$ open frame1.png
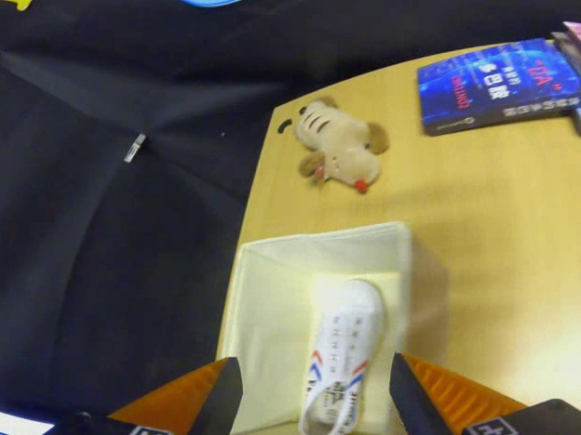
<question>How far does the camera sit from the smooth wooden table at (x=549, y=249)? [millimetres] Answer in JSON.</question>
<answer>{"result_mm": 258}</answer>
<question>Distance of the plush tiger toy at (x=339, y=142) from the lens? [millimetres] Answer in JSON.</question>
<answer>{"result_mm": 484}</answer>
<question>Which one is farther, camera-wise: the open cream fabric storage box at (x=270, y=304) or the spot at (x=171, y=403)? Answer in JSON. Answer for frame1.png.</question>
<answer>{"result": "open cream fabric storage box at (x=270, y=304)"}</answer>
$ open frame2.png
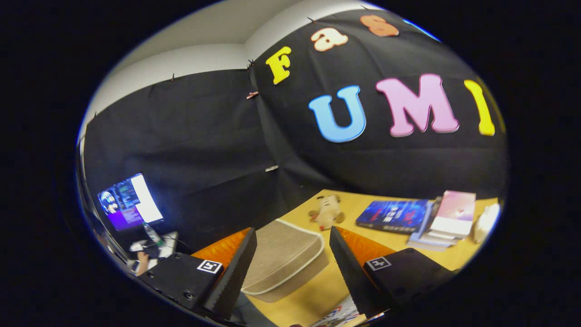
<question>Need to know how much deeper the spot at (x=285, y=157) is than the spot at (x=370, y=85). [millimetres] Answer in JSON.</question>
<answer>{"result_mm": 694}</answer>
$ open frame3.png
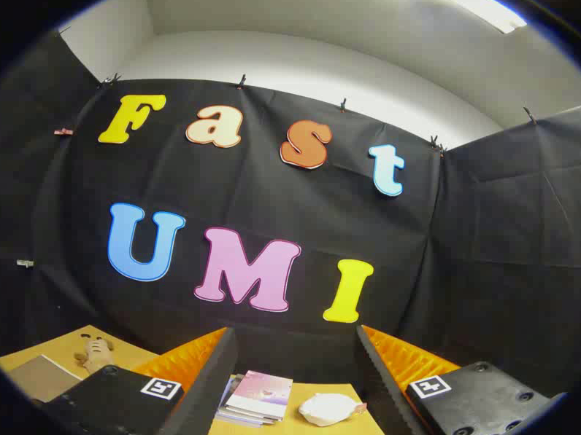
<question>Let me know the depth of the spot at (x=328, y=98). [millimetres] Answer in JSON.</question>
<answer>{"result_mm": 1122}</answer>
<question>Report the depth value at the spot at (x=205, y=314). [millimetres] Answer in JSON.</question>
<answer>{"result_mm": 813}</answer>
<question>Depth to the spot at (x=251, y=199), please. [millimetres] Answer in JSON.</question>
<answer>{"result_mm": 894}</answer>
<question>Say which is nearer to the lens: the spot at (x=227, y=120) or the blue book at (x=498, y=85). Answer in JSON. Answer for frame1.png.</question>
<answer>{"result": "blue book at (x=498, y=85)"}</answer>
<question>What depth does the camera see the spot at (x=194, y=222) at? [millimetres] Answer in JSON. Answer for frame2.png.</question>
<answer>{"result_mm": 833}</answer>
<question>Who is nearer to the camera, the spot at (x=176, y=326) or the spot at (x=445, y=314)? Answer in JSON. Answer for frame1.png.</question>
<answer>{"result": "spot at (x=445, y=314)"}</answer>
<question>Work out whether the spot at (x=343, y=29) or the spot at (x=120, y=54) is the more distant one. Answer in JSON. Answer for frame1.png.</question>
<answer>{"result": "spot at (x=120, y=54)"}</answer>
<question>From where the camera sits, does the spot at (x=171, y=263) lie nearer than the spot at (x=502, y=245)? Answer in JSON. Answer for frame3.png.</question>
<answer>{"result": false}</answer>
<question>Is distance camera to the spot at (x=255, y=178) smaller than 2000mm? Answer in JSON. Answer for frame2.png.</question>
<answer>{"result": true}</answer>
